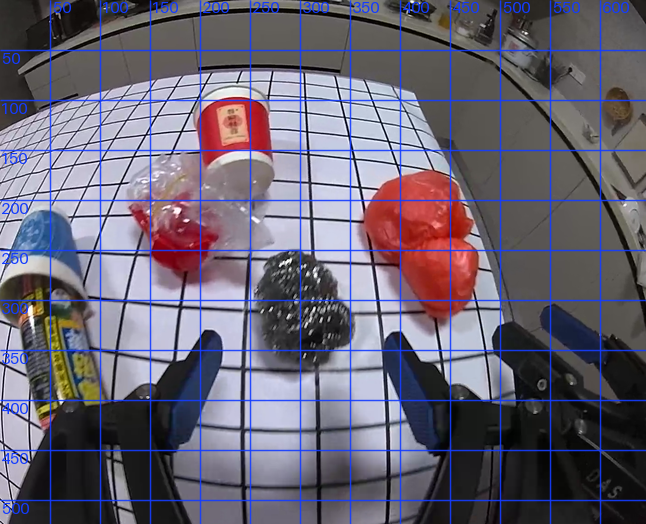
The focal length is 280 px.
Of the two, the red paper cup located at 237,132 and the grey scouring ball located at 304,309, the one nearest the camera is the grey scouring ball.
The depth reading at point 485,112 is 1.249 m.
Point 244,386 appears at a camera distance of 0.151 m.
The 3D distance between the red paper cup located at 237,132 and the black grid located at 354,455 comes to 0.227 m.
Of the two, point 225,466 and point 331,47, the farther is point 331,47.
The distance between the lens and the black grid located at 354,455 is 0.141 m.
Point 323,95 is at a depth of 0.312 m.
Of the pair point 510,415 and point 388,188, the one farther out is point 388,188.
